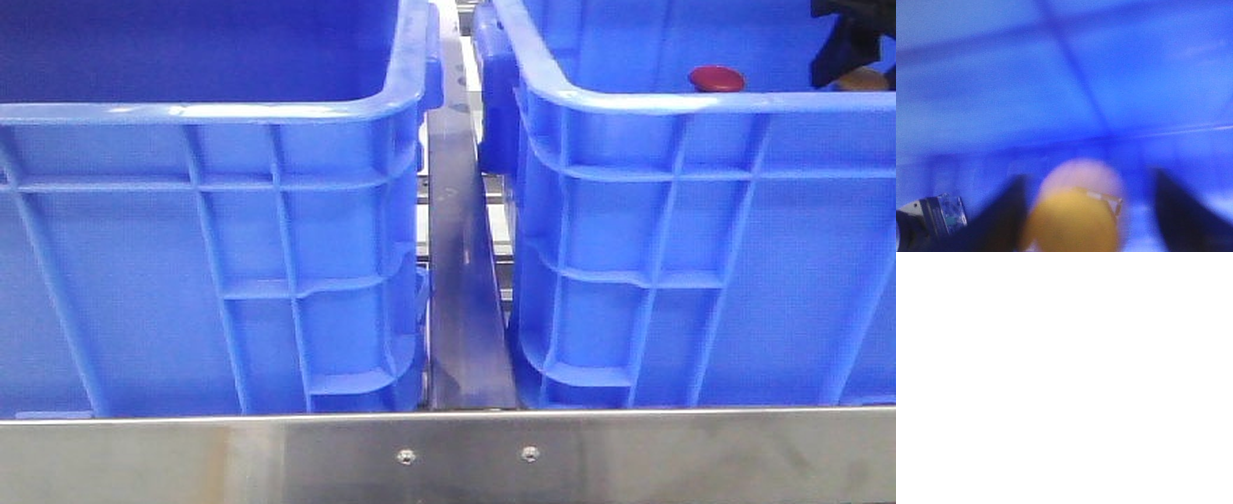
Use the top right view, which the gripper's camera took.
In this image, the depth of the yellow button at (x=1074, y=223) is roughly eleven centimetres.
